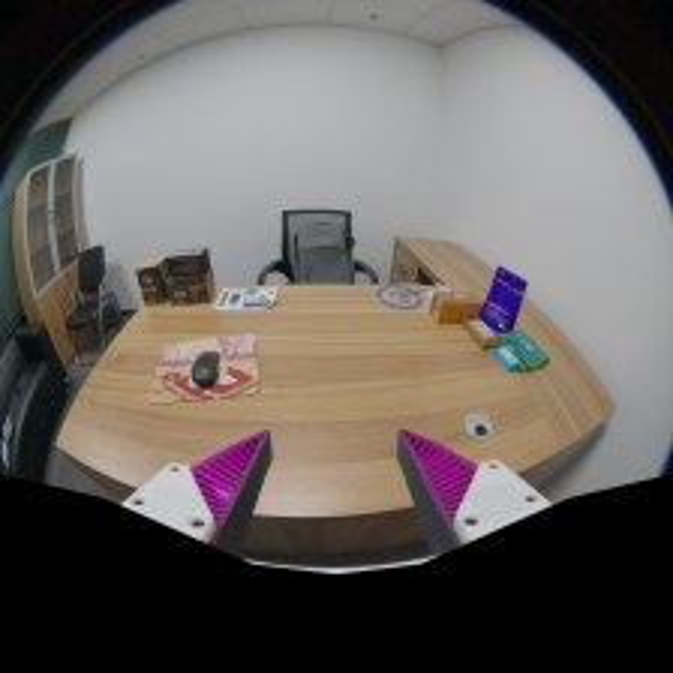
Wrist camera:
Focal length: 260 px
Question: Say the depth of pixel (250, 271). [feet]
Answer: 6.5

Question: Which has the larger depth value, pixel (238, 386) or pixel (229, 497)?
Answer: pixel (238, 386)

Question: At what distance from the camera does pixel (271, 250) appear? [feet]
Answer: 6.2

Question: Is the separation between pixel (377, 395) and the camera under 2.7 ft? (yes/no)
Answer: yes

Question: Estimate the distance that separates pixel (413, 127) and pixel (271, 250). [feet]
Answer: 4.8

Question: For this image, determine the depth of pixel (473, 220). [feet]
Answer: 4.6

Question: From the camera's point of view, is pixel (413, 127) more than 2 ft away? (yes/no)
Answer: yes

